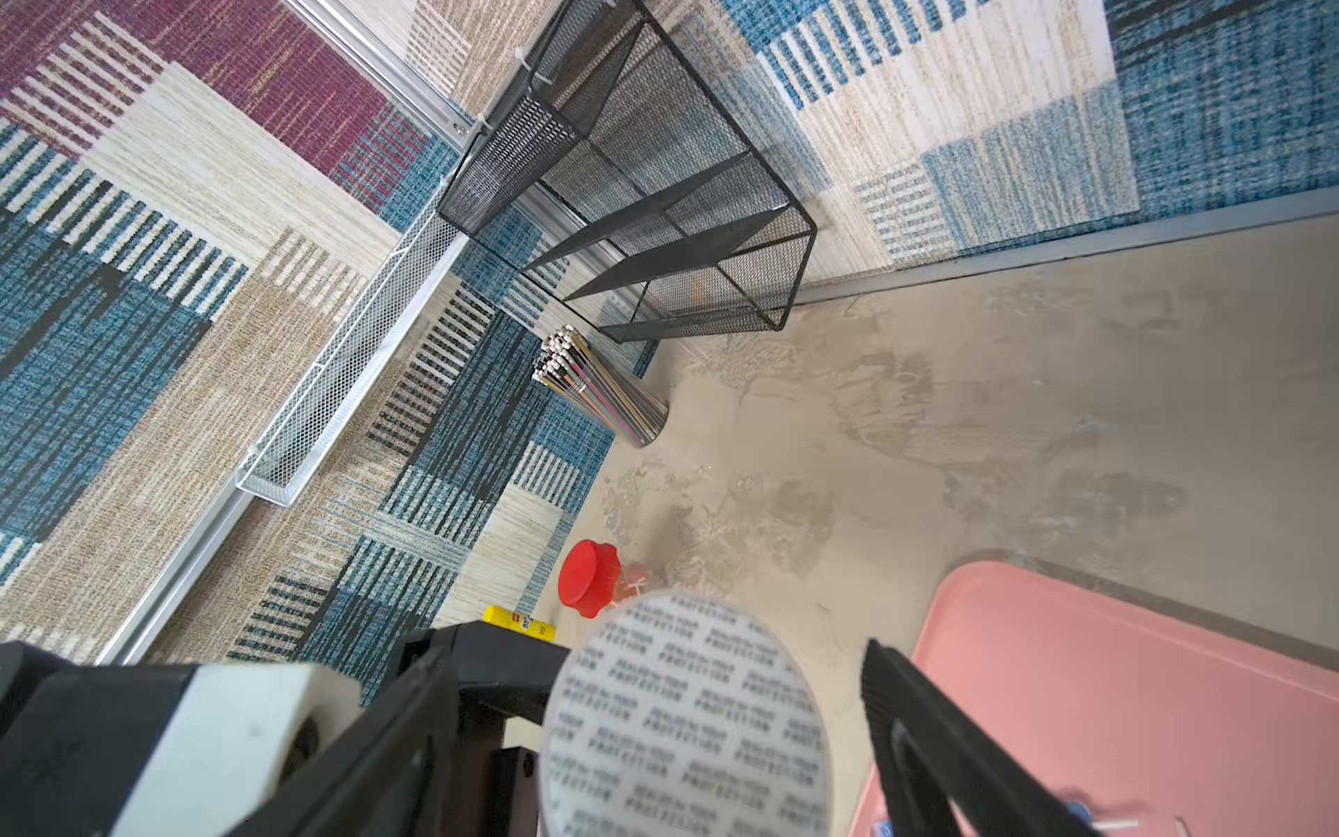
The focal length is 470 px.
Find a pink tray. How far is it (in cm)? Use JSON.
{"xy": [1151, 716], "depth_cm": 24.3}
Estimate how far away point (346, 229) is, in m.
0.613
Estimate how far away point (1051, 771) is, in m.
0.258
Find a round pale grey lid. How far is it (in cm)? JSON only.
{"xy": [685, 745], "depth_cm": 7.9}
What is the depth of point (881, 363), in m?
0.473
